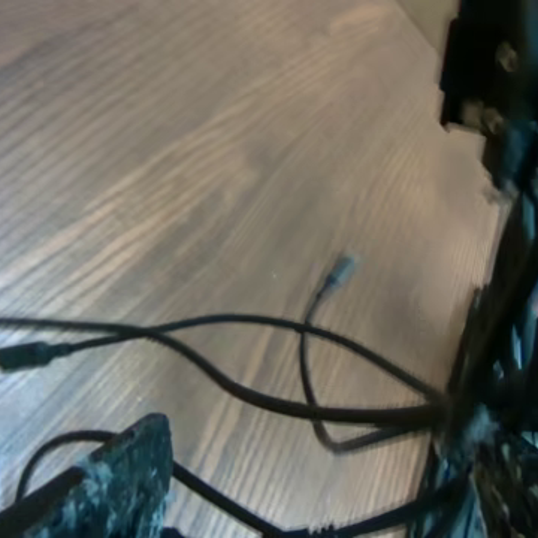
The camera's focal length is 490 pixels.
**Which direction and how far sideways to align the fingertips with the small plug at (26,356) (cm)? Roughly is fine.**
18 cm to the left, approximately.

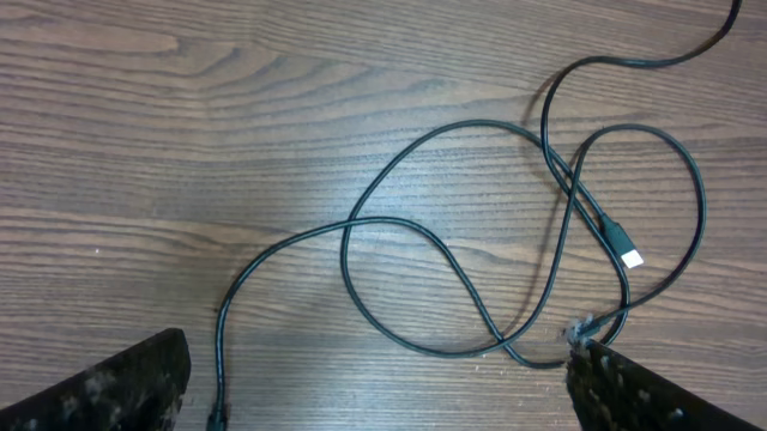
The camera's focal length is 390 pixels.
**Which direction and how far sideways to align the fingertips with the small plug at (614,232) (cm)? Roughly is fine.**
18 cm to the right, approximately.

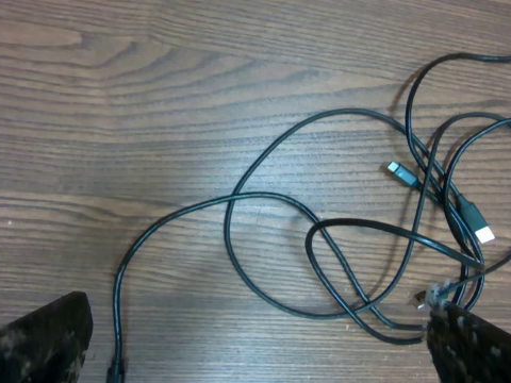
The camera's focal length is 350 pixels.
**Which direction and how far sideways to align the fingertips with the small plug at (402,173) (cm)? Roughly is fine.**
12 cm to the right, approximately.

